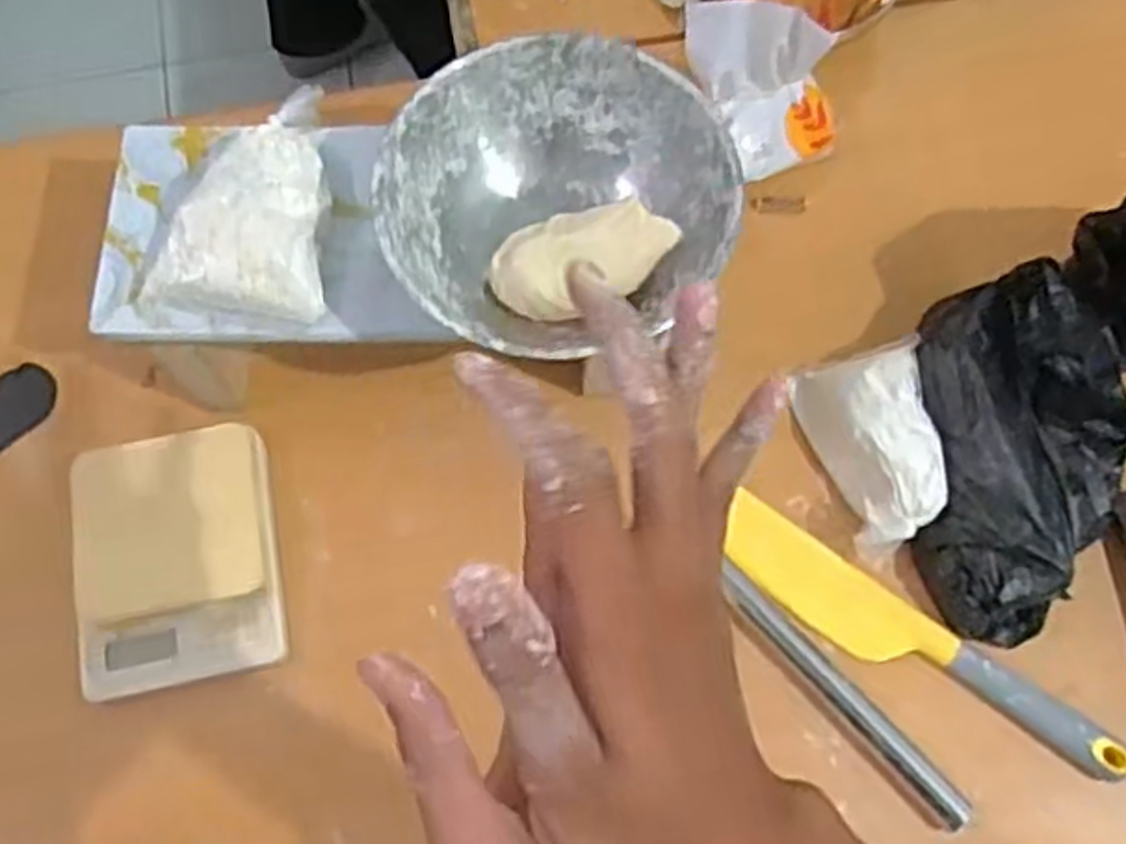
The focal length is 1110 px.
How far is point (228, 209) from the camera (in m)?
0.707
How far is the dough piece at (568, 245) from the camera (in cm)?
68.9
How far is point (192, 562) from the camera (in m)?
0.756
